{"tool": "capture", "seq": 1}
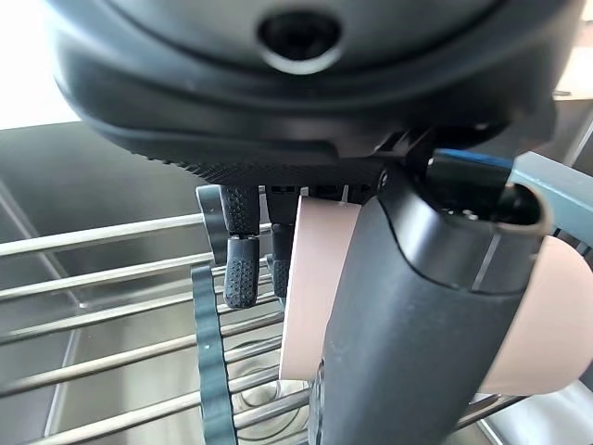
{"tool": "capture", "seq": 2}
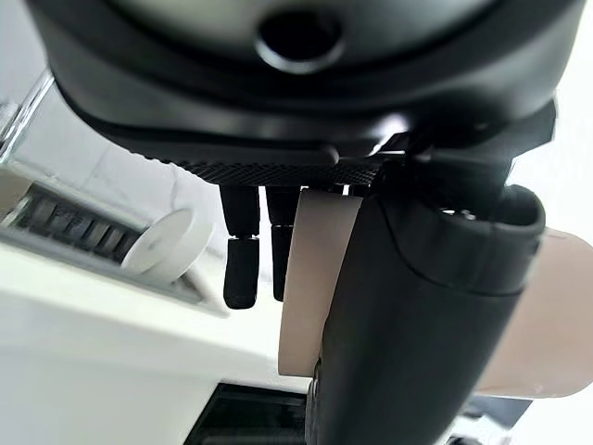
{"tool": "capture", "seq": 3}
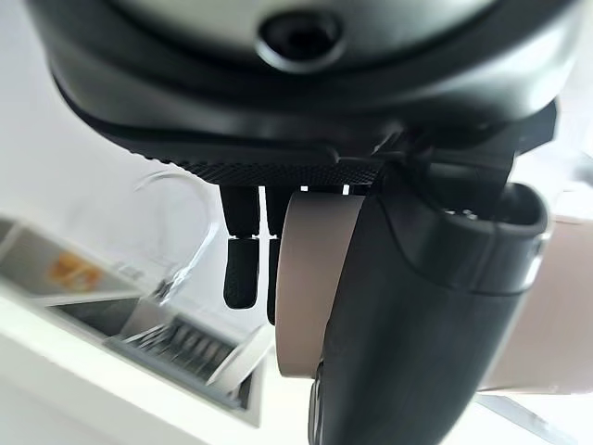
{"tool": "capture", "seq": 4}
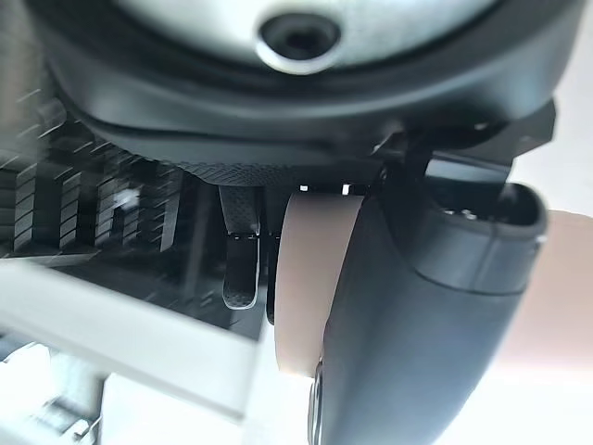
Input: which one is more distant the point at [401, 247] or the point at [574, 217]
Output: The point at [574, 217].
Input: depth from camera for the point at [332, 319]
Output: 81 mm.
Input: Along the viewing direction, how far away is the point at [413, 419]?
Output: 67 mm.
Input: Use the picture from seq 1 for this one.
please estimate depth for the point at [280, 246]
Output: 143 mm.
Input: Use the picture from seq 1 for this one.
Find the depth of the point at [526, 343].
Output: 90 mm.
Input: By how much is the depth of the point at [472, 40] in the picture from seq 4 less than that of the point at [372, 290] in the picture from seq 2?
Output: 24 mm.
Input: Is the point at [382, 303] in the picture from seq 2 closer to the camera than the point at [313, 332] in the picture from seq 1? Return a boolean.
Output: True
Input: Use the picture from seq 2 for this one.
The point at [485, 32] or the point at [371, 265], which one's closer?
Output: The point at [485, 32].
